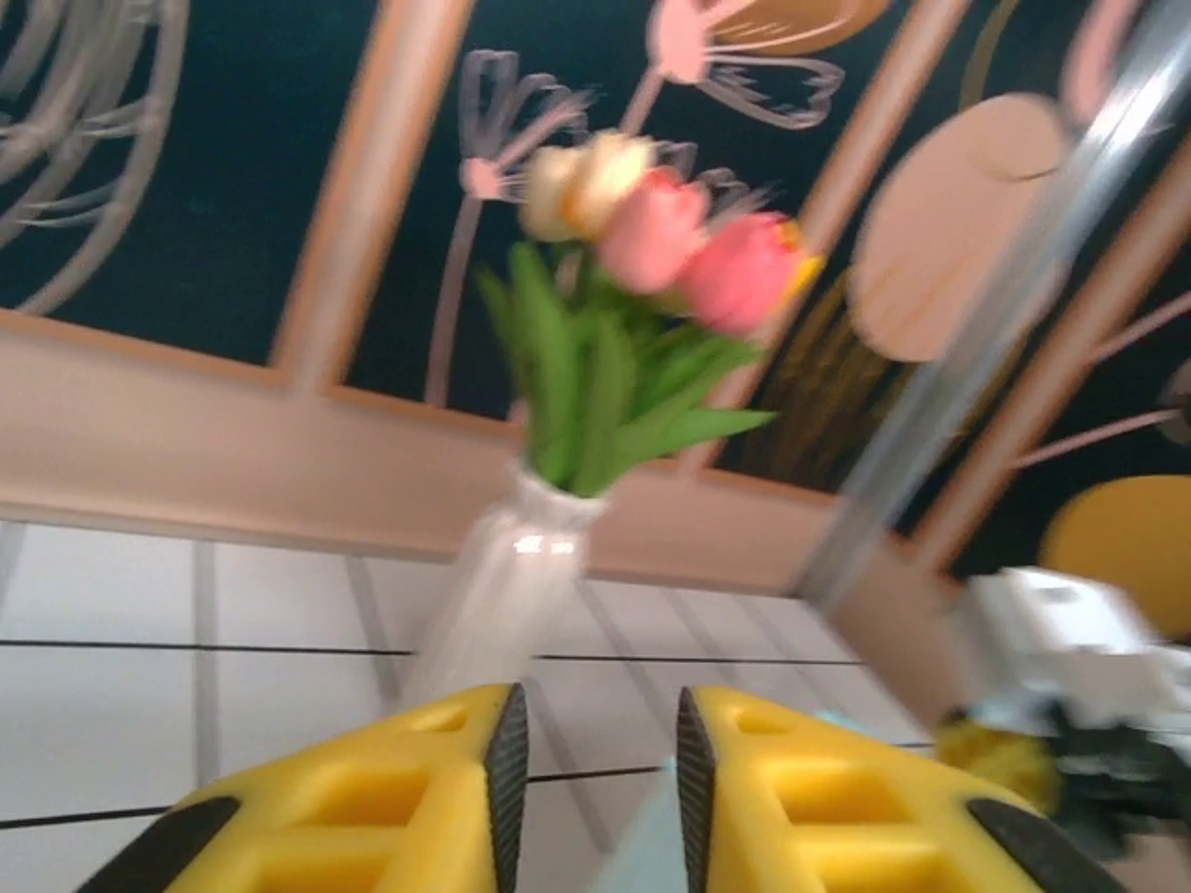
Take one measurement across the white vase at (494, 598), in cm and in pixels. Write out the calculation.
Real span ≈ 5.6 cm
Edges: (452, 580), (554, 625)
Span in pixels = √((554 − 452)² + (625 − 580)²) = 111 px
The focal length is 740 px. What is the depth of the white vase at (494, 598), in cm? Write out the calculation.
Distance from the camera = focal length × real span ÷ span in pixels = 740 × 5.6 ÷ 111 = 37.3 cm
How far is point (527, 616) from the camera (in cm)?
35.8
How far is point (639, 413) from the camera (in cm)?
31.5
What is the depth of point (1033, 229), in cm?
71.3
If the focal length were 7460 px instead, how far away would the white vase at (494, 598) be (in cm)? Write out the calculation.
Distance from the camera = focal length × real span ÷ span in pixels = 7460 × 5.6 ÷ 111 = 376.4 cm
